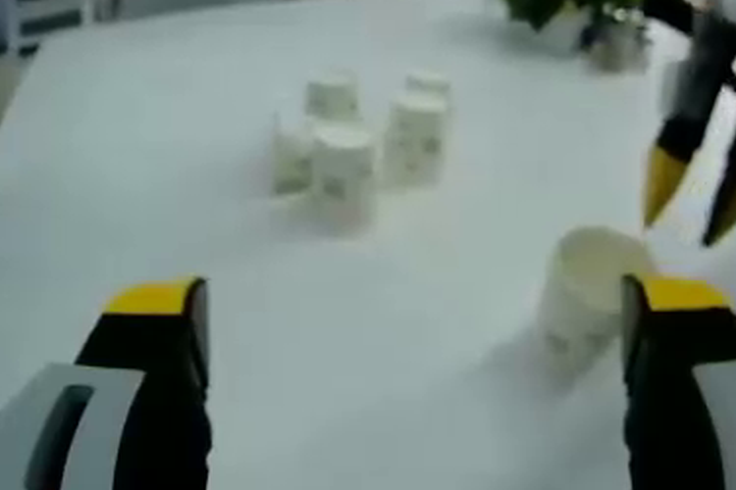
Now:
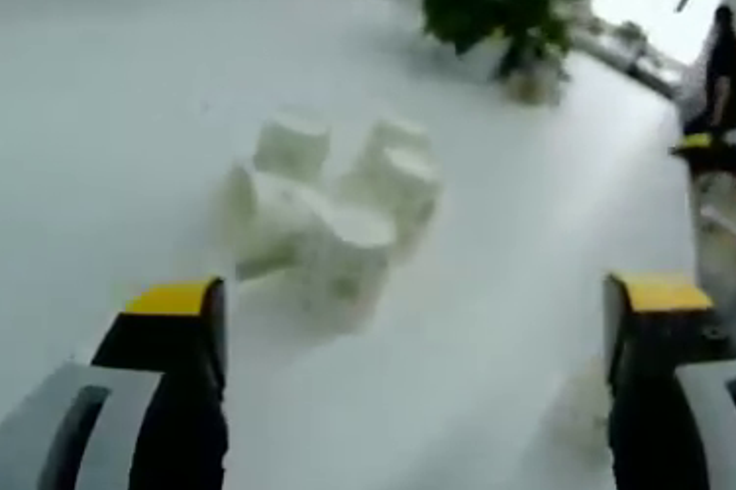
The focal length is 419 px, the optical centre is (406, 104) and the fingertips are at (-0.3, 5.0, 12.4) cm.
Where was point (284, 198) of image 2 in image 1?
[301, 129]
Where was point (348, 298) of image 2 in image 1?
[338, 202]
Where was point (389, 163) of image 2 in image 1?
[399, 103]
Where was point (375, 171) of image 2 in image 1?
[390, 111]
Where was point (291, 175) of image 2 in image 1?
[315, 118]
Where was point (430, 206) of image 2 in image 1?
[438, 135]
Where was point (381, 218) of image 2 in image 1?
[365, 132]
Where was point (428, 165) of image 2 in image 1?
[439, 102]
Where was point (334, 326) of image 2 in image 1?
[335, 233]
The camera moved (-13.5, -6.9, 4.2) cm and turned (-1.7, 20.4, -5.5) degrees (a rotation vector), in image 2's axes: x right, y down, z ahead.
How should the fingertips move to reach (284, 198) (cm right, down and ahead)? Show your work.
Same point in image 1: (301, 129)
Lens distortion: small
With the camera's turn undone = (301, 129) rotated by (1.7, -20.4, 5.5) degrees = (117, 100)
Parallax in x = 117 - 284 = -167 px
Pixels from centre = 117 - 406 = -289 px
Depth = (focal length * move right - pixels from centre * move ahead) / parallax = (419 * (-13.5) - (-289) * 4.2) / (-167) = (-5656.5 - (-1213.8)) / (-167) = -4442.7 / (-167) = 26.6 cm
Right of the camera: about -8.1 cm
Down from the camera: about 6.3 cm
Offset = (right, down, depth) - fingertips = (-8.1, 6.3, 26.6) - (-0.3, 5.0, 12.4) = (-7.8, 1.3, 14.2) cm
Would closing now pinch that exact spot? no
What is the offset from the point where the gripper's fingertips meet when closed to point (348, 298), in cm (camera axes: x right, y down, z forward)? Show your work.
Same point in image 1: (338, 202)
Lens distortion: large, but it mostly cancels out here
With the camera's turn undone = (338, 202) rotated by (1.7, -20.4, 5.5) degrees = (159, 186)
Parallax in x = 159 - 348 = -189 px
Pixels from centre = 159 - 406 = -247 px
Depth = (focal length * move right - pixels from centre * move ahead) / parallax = (419 * (-13.5) - (-247) * 4.2) / (-189) = (-5656.5 - (-1037.4)) / (-189) = -4619.1 / (-189) = 24.4 cm
Right of the camera: about -3.7 cm
Down from the camera: about 12.3 cm
Offset = (right, down, depth) - fingertips = (-3.7, 12.3, 24.4) - (-0.3, 5.0, 12.4) = (-3.4, 7.3, 12.0) cm
Would closing now pinch that exact spot? no
